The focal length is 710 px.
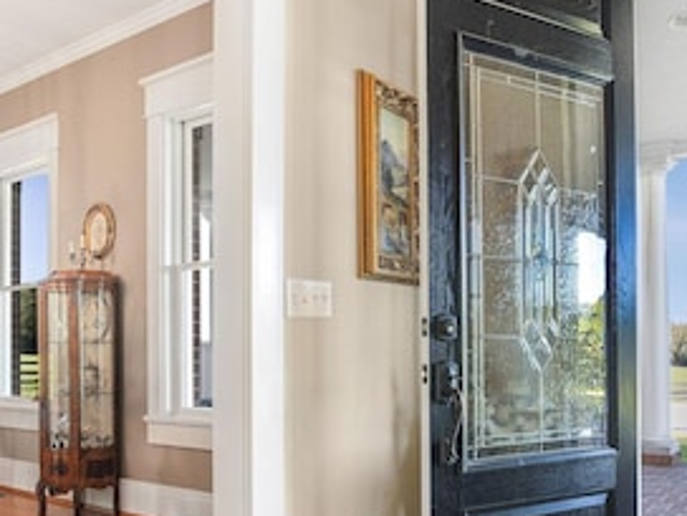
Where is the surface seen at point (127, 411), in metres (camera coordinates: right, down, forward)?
(-1.36, 0.98, 4.49)

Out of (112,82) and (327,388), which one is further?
(112,82)

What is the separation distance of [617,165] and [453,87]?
75 cm

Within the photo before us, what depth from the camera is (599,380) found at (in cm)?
248

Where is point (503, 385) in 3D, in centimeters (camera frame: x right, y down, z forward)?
(53, 43, 229)

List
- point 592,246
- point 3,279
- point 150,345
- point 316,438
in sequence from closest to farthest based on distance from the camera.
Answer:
1. point 316,438
2. point 592,246
3. point 150,345
4. point 3,279

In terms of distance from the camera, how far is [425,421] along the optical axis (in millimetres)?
2105

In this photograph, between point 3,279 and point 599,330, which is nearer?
point 599,330

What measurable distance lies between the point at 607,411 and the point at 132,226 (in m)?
3.20

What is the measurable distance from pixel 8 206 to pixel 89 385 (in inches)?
83.9

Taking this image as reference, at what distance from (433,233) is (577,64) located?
88cm

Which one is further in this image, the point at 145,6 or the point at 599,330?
the point at 145,6

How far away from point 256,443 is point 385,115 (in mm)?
1240

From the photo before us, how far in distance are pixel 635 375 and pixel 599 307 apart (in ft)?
0.95

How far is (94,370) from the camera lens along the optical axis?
14.5 ft

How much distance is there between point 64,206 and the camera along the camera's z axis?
5.08m

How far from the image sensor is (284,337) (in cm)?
206

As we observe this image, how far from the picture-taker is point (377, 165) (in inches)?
97.1

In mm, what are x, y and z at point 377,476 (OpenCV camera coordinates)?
(121, 758, 2373)

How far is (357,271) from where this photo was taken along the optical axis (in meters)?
2.38

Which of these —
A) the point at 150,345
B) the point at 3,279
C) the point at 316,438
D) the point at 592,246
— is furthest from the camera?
the point at 3,279

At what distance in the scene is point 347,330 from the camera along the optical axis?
2.31 metres

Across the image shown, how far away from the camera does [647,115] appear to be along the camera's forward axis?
6145 millimetres
